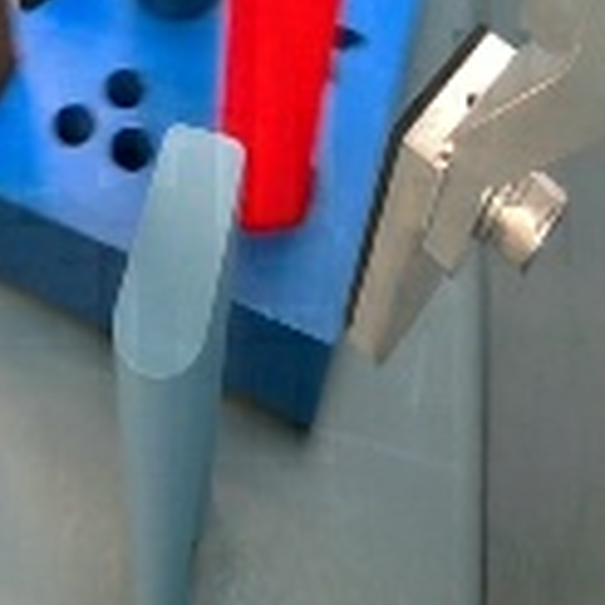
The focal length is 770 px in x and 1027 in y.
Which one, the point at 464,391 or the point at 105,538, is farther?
the point at 464,391

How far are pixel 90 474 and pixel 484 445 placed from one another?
161 mm

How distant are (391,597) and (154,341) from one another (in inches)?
6.85

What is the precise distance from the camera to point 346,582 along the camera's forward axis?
0.981ft

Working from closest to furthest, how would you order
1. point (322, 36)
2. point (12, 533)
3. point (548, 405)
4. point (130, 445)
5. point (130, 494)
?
point (130, 445)
point (130, 494)
point (322, 36)
point (12, 533)
point (548, 405)

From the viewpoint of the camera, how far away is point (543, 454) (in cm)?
30.7

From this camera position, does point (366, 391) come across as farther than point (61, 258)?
Yes

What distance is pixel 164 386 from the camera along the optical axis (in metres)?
0.155

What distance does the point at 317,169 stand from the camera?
1.041 feet

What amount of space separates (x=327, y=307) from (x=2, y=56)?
0.155 metres

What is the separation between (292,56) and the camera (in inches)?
9.72

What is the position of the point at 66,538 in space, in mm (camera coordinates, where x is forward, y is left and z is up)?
(286, 90, -68)

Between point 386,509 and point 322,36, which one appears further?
point 386,509

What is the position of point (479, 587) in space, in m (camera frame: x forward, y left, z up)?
(0.307, -0.065, -0.080)

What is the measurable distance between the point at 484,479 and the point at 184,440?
0.606ft

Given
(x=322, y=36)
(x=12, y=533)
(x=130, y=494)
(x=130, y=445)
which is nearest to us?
(x=130, y=445)

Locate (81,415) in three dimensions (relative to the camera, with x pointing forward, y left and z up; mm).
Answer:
(309, 91, -35)

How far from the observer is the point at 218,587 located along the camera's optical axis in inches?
11.40

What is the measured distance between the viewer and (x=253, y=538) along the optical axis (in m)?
0.300

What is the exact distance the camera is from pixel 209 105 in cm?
32.3

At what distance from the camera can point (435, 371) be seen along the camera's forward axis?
1.133 ft

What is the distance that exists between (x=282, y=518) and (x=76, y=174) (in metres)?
0.131

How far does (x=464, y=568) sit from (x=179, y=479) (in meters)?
0.159
